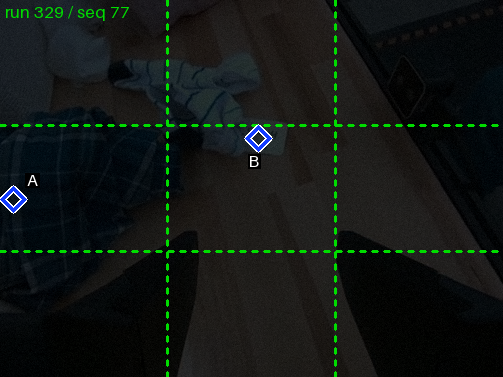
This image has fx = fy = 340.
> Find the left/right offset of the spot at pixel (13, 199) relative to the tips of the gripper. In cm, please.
Left by 15.6 cm
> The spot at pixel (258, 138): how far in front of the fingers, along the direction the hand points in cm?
23.4 cm
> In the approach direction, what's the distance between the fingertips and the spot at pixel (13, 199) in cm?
10.8 cm
